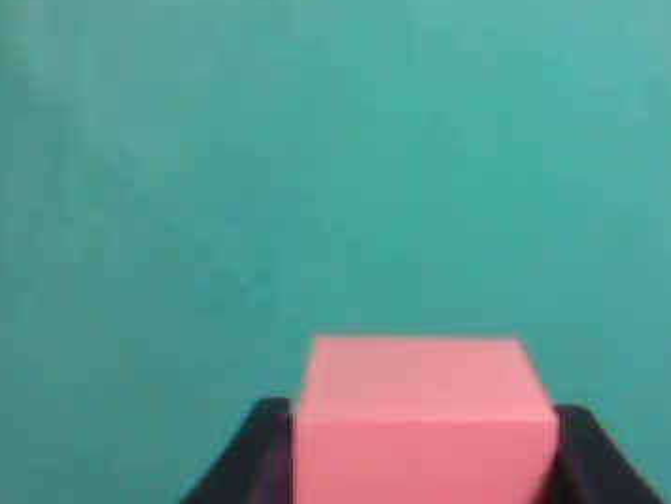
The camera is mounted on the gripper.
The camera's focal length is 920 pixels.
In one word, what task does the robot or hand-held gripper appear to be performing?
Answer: Grasping
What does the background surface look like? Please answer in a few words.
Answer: A plain, teal-green surface
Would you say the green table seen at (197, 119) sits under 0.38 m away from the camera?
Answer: yes
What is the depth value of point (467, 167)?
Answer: Roughly 0.275 m from the viewpoint.
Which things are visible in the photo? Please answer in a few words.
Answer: A pink block, dark gripper fingers and a teal surface
